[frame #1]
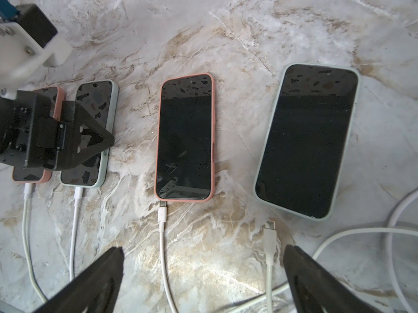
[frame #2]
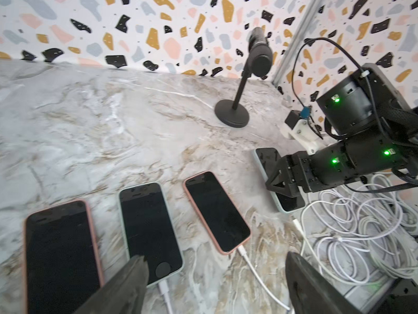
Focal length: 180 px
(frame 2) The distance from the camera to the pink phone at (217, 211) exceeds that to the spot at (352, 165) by 8.9 centimeters.
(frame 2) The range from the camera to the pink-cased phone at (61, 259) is 22.8 centimeters.
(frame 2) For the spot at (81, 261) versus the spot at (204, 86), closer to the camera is the spot at (81, 261).
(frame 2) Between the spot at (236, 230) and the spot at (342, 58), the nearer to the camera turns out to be the spot at (236, 230).
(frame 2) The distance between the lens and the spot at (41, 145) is 32.9 centimeters.
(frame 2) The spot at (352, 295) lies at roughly 29.8 centimeters from the camera.
